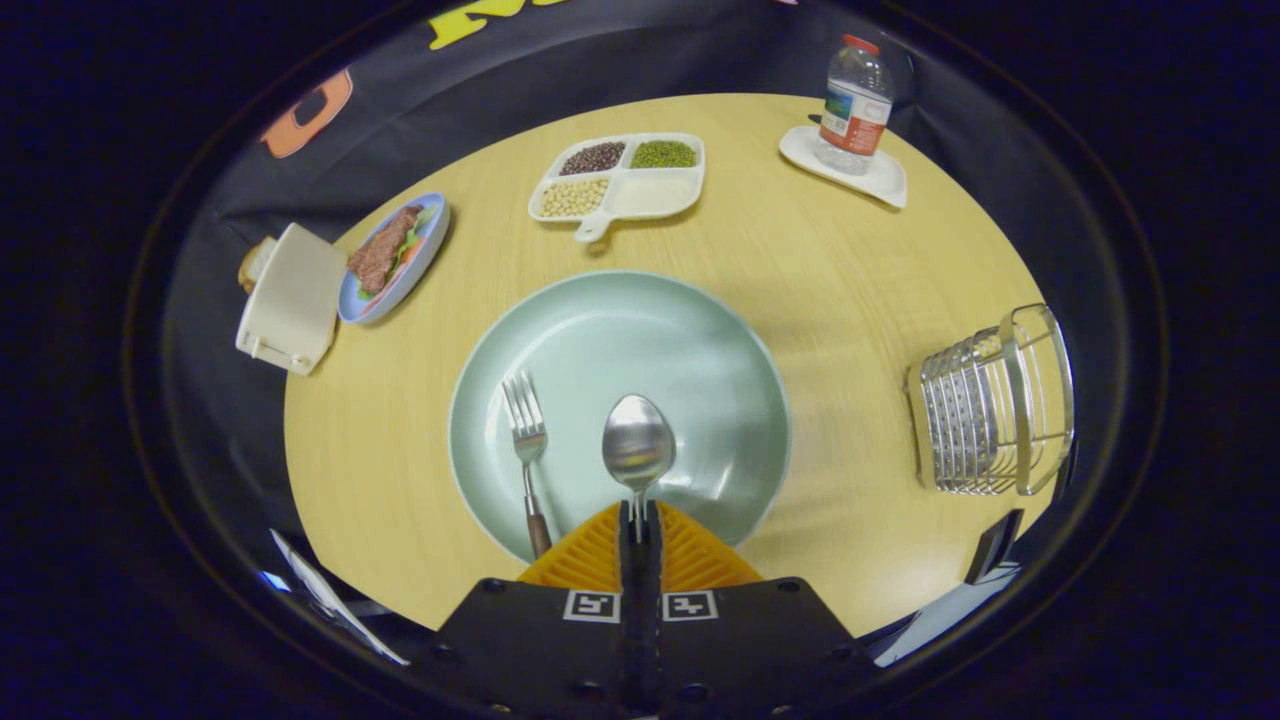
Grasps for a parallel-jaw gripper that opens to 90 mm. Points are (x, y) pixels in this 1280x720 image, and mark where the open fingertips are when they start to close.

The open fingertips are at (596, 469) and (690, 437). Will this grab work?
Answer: Yes

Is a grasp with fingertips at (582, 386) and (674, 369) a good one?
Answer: No

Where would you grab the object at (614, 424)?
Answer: [[574, 459], [706, 430]]

